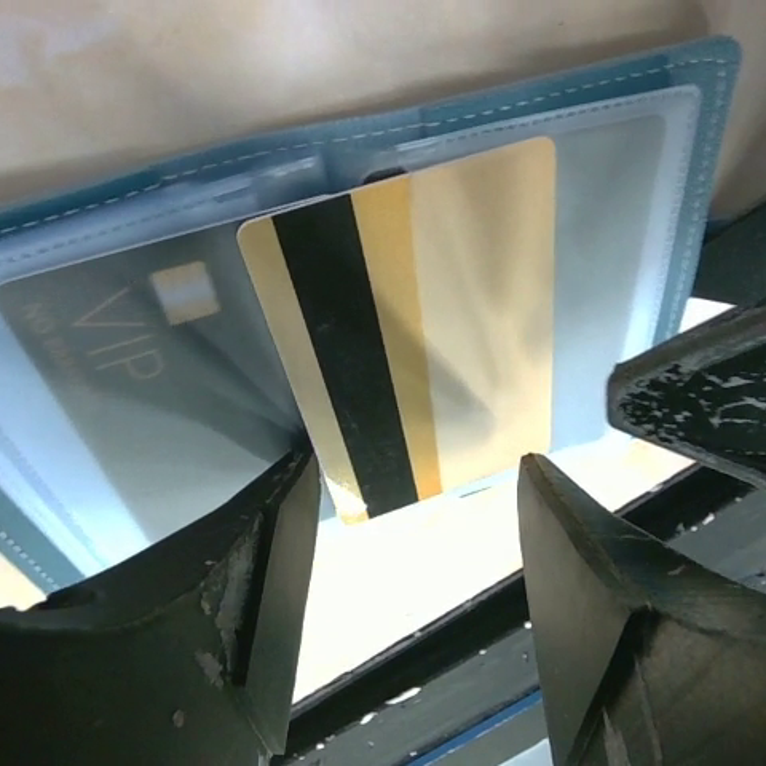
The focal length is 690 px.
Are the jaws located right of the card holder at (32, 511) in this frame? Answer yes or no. Yes
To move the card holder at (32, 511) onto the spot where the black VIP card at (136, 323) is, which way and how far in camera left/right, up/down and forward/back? 29 millimetres to the right, 35 millimetres up, 21 millimetres back
